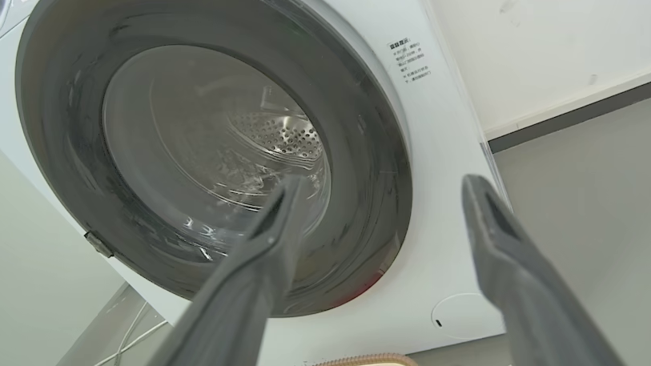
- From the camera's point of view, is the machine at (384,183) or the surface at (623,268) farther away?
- The surface at (623,268).
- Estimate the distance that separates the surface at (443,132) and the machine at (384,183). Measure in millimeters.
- 97 millimeters.
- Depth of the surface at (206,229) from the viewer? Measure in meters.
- 0.648 meters.
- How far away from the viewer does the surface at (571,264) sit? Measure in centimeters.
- 69.1 centimeters.
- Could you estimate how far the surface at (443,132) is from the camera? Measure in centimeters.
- 45.2 centimeters.
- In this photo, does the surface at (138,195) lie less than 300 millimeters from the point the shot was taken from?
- No.
